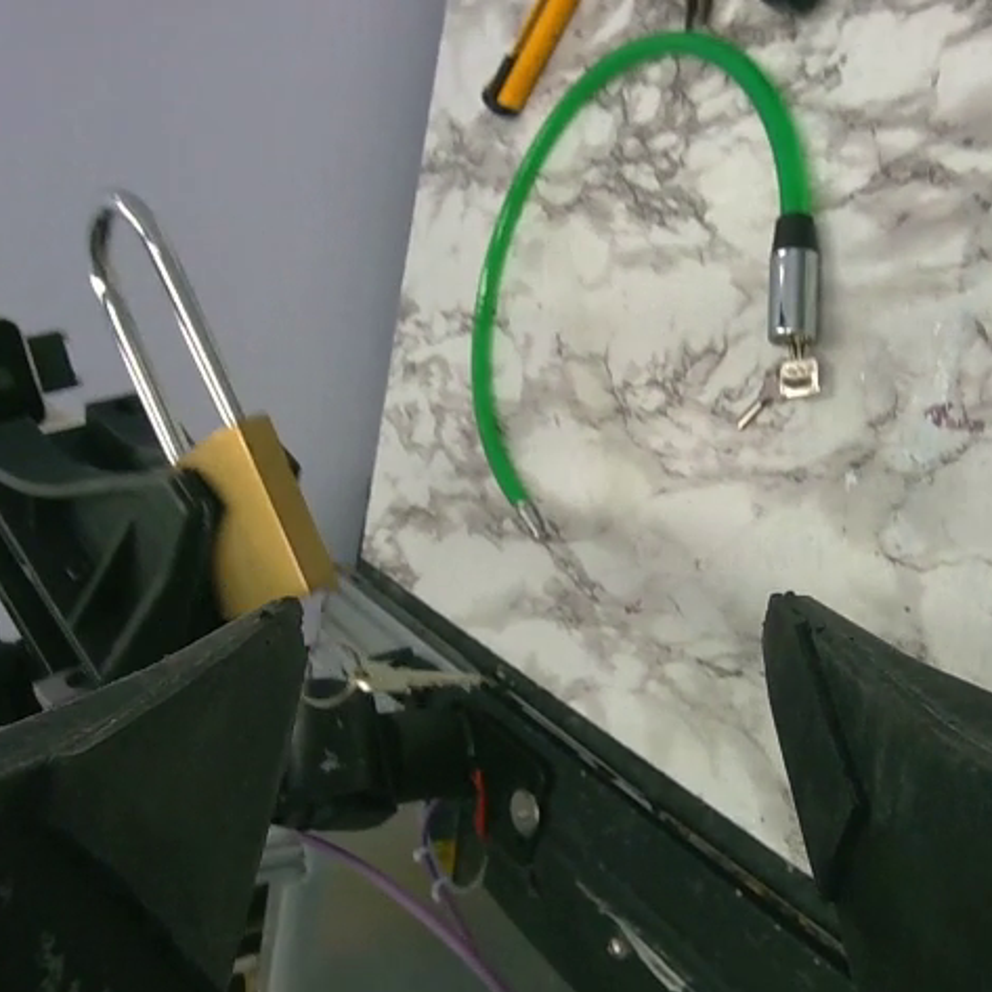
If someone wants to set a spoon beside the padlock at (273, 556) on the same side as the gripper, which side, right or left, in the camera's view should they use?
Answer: Right
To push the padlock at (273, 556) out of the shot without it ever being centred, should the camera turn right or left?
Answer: Right
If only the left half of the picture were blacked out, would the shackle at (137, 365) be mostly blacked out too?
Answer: Yes
